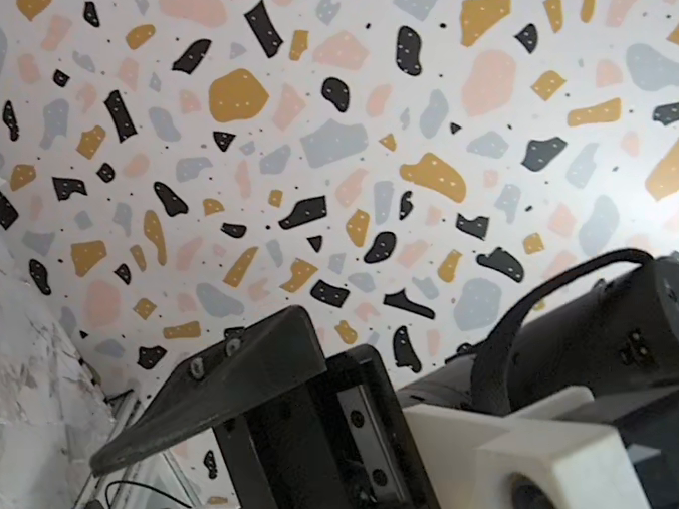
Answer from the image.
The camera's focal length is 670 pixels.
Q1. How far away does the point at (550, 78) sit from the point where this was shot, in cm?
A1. approximately 78.2 cm

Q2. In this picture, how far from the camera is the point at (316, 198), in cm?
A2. approximately 79.2 cm

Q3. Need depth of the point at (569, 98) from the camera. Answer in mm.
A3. approximately 788 mm

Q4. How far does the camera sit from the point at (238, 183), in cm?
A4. approximately 78.0 cm

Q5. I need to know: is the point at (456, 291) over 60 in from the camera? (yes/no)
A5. no

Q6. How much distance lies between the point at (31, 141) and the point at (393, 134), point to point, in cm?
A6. approximately 40.6 cm

